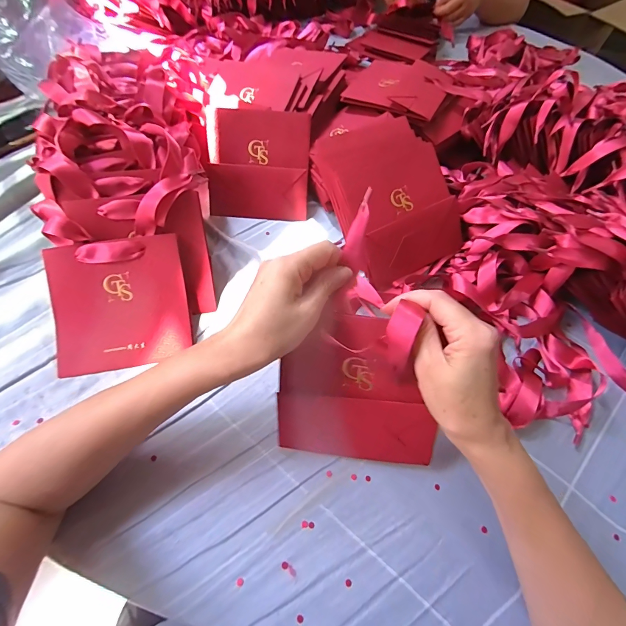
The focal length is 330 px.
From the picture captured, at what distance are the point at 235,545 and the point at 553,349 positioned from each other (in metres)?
0.39

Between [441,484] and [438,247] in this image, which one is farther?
[438,247]

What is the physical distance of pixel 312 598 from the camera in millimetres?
263

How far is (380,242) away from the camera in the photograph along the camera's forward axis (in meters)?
0.39

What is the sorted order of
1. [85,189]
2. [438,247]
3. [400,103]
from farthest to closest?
1. [400,103]
2. [438,247]
3. [85,189]

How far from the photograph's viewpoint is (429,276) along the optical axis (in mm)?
429

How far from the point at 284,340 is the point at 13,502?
224mm

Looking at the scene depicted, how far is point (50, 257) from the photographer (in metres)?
0.35

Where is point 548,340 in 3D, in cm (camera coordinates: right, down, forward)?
(27.0, 3.1, 37.5)

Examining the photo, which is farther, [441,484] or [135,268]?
[135,268]

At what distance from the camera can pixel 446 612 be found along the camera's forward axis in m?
0.26

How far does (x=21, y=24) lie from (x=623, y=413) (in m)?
1.06

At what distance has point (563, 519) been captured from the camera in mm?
229

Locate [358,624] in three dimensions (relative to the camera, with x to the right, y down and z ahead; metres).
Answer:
(0.035, 0.243, 0.255)

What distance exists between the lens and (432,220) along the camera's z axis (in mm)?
414

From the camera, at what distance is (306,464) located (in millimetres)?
312

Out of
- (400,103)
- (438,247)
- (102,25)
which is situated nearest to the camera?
(438,247)

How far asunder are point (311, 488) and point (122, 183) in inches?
14.65

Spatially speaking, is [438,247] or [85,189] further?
[438,247]

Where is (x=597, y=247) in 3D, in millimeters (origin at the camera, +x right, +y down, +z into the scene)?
(300, -69, 345)

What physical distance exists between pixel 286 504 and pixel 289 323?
178 mm

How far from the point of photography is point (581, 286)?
37.3 cm

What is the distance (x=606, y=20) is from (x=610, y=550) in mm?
1803
